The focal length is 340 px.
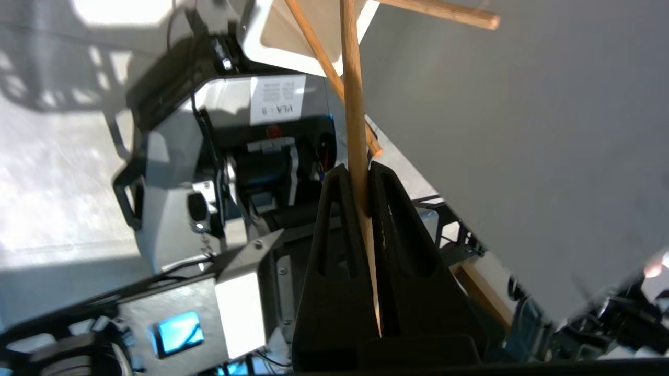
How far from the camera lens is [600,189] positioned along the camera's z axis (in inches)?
5.83

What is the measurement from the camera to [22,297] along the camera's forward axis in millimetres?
1001

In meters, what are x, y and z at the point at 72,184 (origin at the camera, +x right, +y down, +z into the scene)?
(-0.644, -0.020, 0.829)

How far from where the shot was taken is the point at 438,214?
56.9 centimetres

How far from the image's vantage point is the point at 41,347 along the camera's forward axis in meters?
0.346

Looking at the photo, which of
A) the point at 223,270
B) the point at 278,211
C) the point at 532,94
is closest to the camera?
the point at 532,94

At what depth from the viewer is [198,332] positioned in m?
0.432

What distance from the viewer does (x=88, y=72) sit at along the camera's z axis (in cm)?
68.1

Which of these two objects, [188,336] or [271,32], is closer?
[271,32]

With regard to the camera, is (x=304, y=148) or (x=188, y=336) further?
(x=304, y=148)

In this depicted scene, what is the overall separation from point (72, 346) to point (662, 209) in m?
0.483

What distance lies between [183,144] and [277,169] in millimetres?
246

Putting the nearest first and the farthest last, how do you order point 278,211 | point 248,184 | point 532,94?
point 532,94 → point 278,211 → point 248,184

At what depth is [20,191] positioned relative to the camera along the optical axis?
0.782 meters

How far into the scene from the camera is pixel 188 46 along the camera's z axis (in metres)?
0.637

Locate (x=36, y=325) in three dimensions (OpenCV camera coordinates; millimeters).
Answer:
(-308, 138, 350)

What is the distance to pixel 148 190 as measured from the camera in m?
0.658

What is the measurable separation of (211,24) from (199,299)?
58.3 centimetres

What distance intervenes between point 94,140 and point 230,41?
45.6 centimetres

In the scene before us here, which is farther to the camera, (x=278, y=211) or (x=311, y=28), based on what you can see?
(x=278, y=211)

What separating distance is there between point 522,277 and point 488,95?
0.331 ft

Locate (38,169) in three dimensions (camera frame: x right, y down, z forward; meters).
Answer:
(-0.673, -0.051, 0.769)

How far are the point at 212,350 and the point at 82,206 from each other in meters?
0.680
